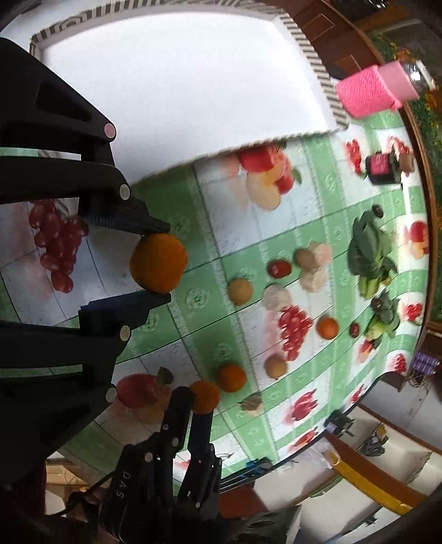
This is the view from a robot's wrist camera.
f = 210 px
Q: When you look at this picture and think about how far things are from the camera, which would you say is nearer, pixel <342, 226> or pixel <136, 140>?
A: Pixel <136, 140>.
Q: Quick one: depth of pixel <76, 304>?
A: Approximately 14.8 centimeters.
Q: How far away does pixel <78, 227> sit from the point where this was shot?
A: Approximately 14.2 centimeters.
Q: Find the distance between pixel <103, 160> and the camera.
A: Approximately 6.9 centimeters.
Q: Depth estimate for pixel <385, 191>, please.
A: Approximately 30.2 centimeters.
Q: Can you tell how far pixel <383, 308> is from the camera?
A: Approximately 30.3 centimeters.
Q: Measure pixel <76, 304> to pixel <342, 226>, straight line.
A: Approximately 32.2 centimeters.
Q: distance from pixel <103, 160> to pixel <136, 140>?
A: Approximately 9.7 centimeters.
